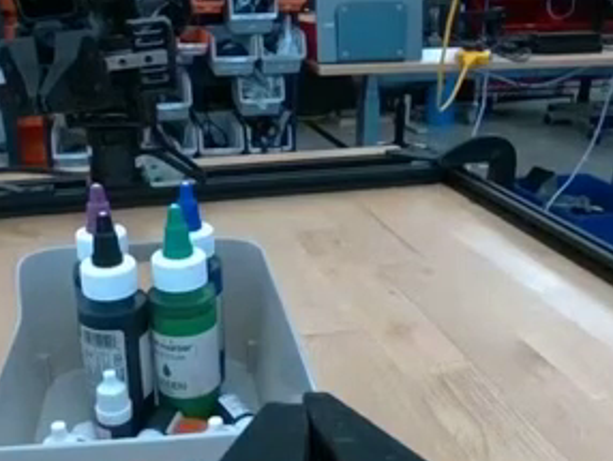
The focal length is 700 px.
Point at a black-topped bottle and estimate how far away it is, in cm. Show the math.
Pixel: (114, 307)
Edges: (80, 319), (149, 315)
Span in pixels = √((149 − 80)² + (319 − 315)²) = 69 px
Physical span ≈ 3.3 cm
Depth = focal length × physical span / span in pixels = 700 × 3.3 / 69 = 33.5 cm
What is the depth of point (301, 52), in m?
2.239
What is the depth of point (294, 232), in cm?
65.3
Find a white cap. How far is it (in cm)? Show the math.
Pixel: (114, 402)
Edges: (113, 369), (113, 425)
Span in pixels = 425 − 369 = 56 px
Physical span ≈ 2.7 cm
Depth = focal length × physical span / span in pixels = 700 × 2.7 / 56 = 33.8 cm
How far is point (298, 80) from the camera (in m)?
2.323
